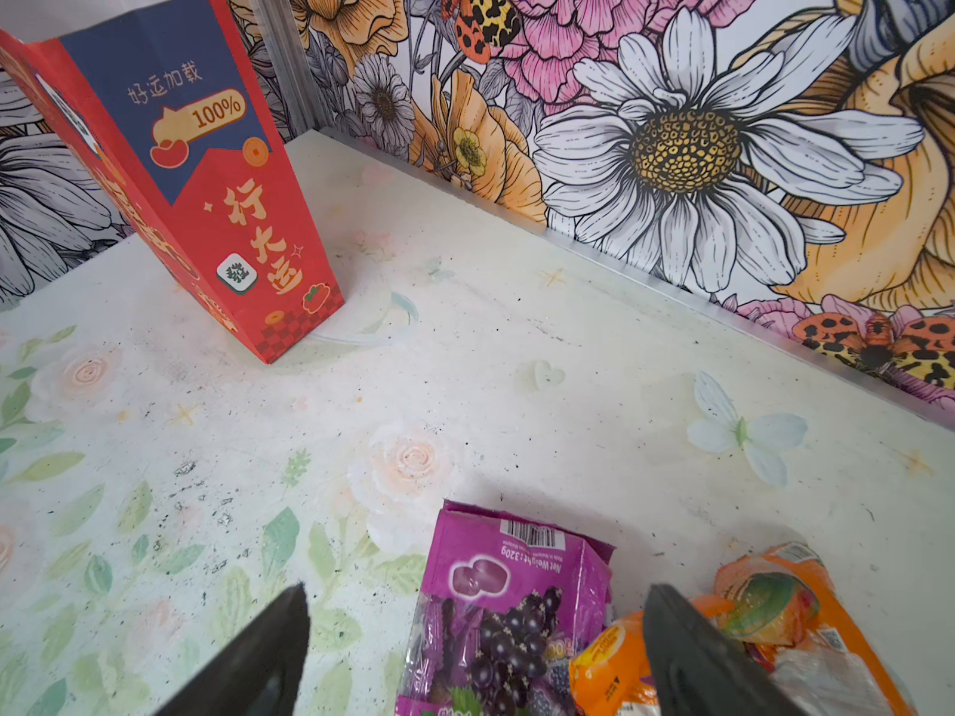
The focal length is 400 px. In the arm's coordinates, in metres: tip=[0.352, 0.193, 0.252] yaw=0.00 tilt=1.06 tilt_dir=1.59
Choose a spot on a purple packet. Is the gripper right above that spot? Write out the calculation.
Purple packet: pixel (513, 602)
Going straight down, the gripper lands at: (483, 643)
Gap right in the image: about 0.019 m
Gap up in the image: about 0.020 m
Image right, in the arm's axes = (cos(yaw), sin(yaw)) = (cos(0.00), sin(0.00)) = (1.000, 0.000)
Image up, in the arm's axes = (-sin(yaw), cos(yaw)) = (0.000, 1.000)
Move = gap right * image right + gap up * image up = 0.019 * (1.000, 0.000) + 0.020 * (0.000, 1.000) = (0.019, 0.020) m
Goal = tip + move = (0.352, 0.193) + (0.019, 0.020) = (0.371, 0.213) m
Length of the move = sqrt(0.019^2 + 0.020^2) = 0.028 m
Lined up (within 0.02 m)? 0.028 >= 0.02, so no
